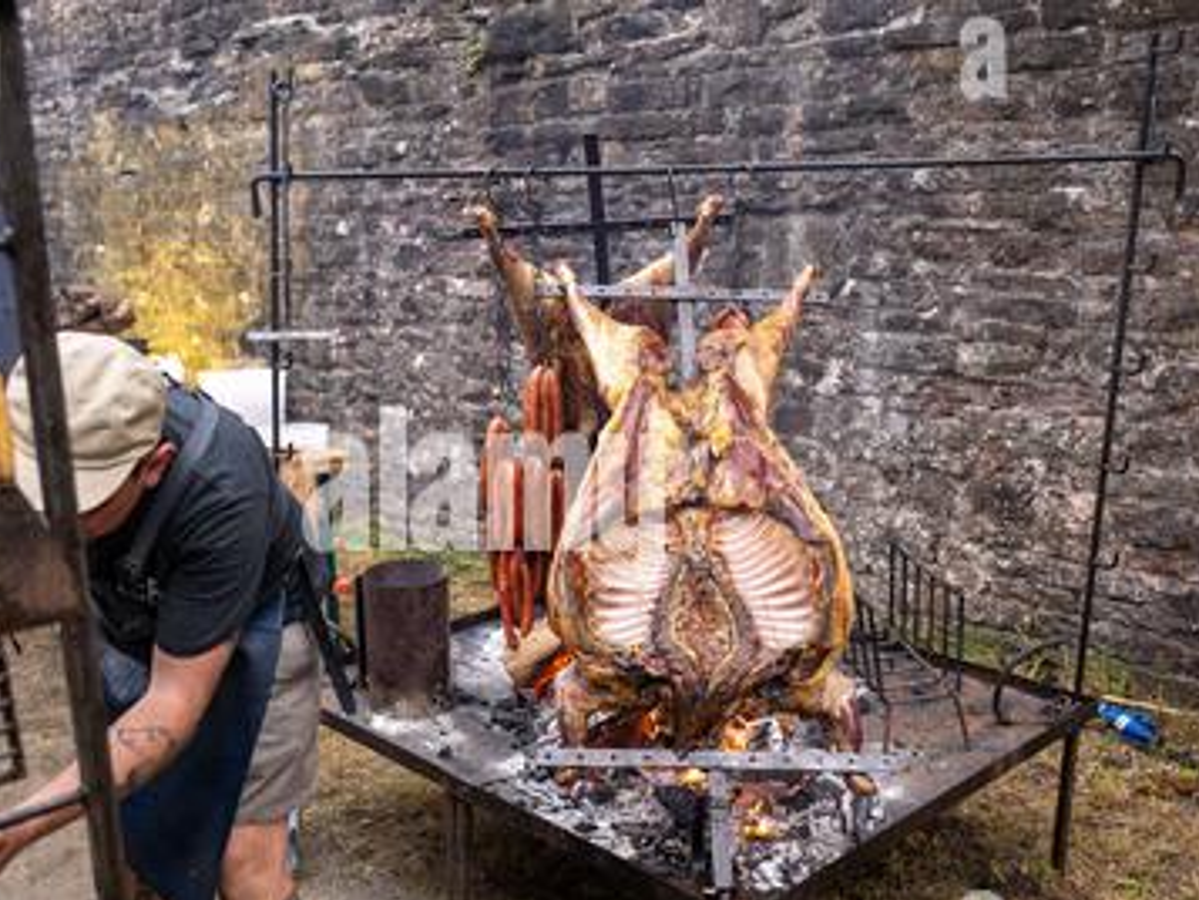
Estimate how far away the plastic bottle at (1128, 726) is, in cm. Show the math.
Endpoints: (1096, 713), (1160, 734)
Real span ~ 24.7 cm
Span in pixels = sqrt((1160 - 1096)**2 + (734 - 713)**2) = 67 px
Focal length ~ 1240 px
Depth = focal length * real span / span in pixels = 1240 * 24.7 / 67 = 457.1 cm
